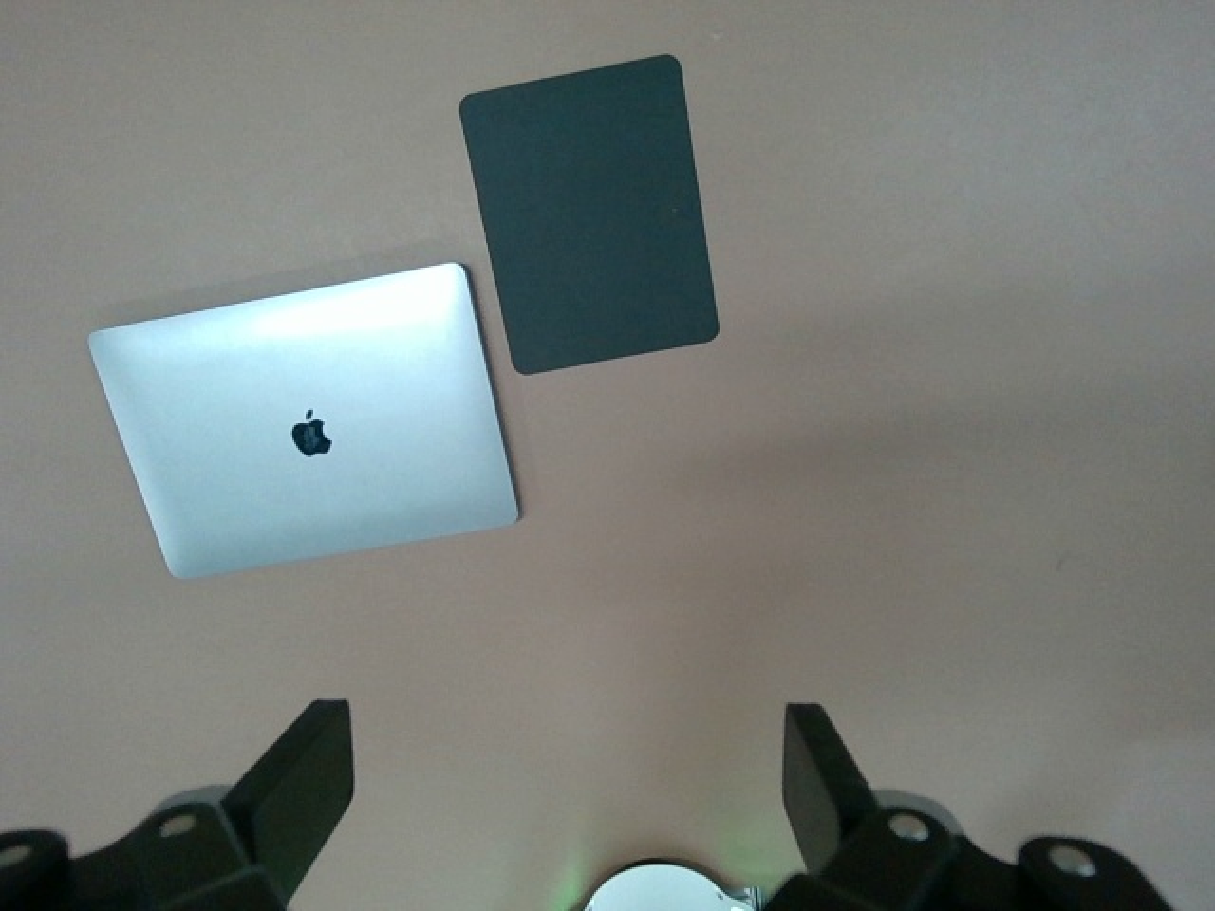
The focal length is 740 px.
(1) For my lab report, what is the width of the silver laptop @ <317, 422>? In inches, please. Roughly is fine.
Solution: 8 inches
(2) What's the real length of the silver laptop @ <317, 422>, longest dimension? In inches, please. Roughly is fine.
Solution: 12 inches
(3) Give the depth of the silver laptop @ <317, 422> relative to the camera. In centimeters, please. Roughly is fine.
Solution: 58 centimeters
